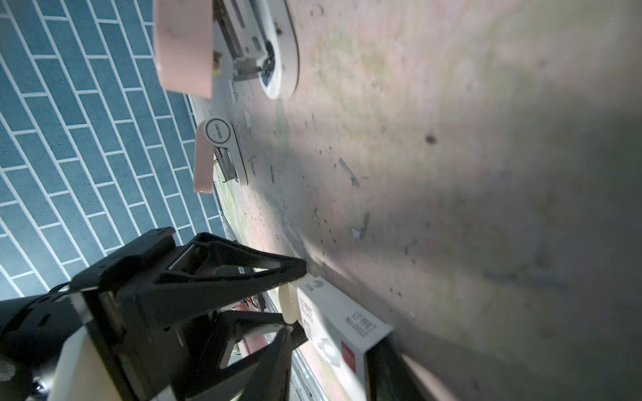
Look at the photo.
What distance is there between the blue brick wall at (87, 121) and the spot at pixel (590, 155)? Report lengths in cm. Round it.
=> 77 centimetres.
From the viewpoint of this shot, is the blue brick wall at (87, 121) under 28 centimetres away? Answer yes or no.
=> No.
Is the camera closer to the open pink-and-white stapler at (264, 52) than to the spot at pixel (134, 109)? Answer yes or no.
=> Yes.
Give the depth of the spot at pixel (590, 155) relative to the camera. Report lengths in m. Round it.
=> 0.03 metres.
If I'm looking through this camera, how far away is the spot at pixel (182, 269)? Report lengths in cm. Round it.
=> 12 centimetres.
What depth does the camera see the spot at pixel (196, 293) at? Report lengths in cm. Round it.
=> 10 centimetres.
